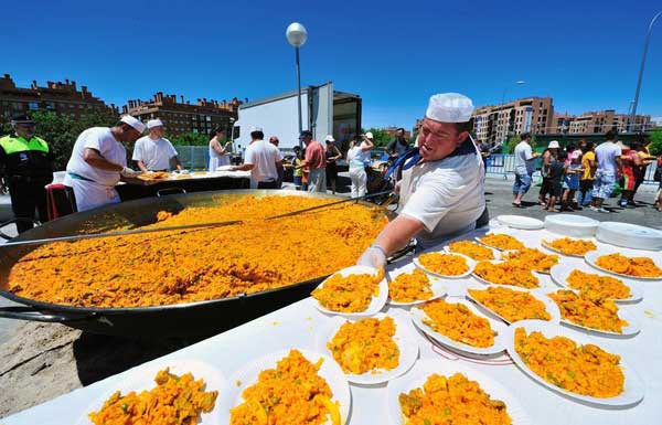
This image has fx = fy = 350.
distance from the white chef hat at x=449, y=107 to the man wearing white chef hat at x=437, y=181 in feet? Number only.
=> 1
